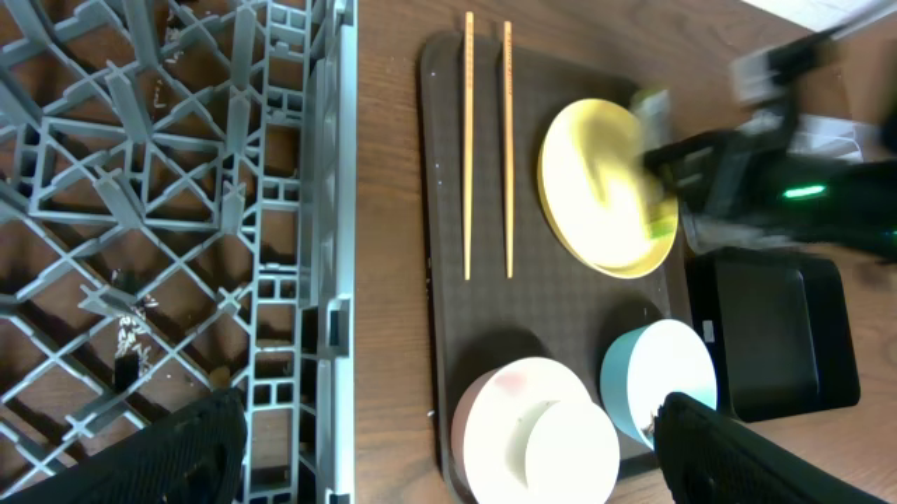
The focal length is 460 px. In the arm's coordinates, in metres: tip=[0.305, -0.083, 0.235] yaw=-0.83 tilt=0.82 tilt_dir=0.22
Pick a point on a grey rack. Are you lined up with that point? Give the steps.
Grey rack: pixel (306, 35)
Where the gripper would land if it went straight down: (280, 374)
Offset right in the image ≈ -0.006 m (as if seen from straight overhead; perspective puts the point's pixel right of the landing spot)
Offset up in the image ≈ 0.243 m
Image right, in the arm's axes = (cos(yaw), sin(yaw)) = (cos(-0.83), sin(-0.83)) = (0.675, -0.738)
Image up, in the arm's axes = (-sin(yaw), cos(yaw)) = (0.738, 0.675)
Move = offset right × image right + offset up × image up = -0.006 × (0.675, -0.738) + 0.243 × (0.738, 0.675) = (0.175, 0.168) m
Goal = tip + move = (0.305, -0.083) + (0.175, 0.168) = (0.480, 0.085) m
Distance to move = √(0.175² + 0.168²) = 0.243 m
Lined up (within 0.02 m)? 0.243 ≥ 0.02, so no
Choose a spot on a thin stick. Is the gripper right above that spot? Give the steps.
Thin stick: pixel (468, 179)
Where the gripper would land if it went straight down: (280, 374)
Offset right in the image ≈ 0.139 m
Offset up in the image ≈ 0.161 m
Image right, in the arm's axes = (cos(yaw), sin(yaw)) = (cos(-0.83), sin(-0.83)) = (0.675, -0.738)
Image up, in the arm's axes = (-sin(yaw), cos(yaw)) = (0.738, 0.675)
Move = offset right × image right + offset up × image up = 0.139 × (0.675, -0.738) + 0.161 × (0.738, 0.675) = (0.213, 0.006) m
Goal = tip + move = (0.305, -0.083) + (0.213, 0.006) = (0.518, -0.077) m
Distance to move = √(0.213² + 0.006²) = 0.213 m
Lined up (within 0.02 m)? 0.213 ≥ 0.02, so no
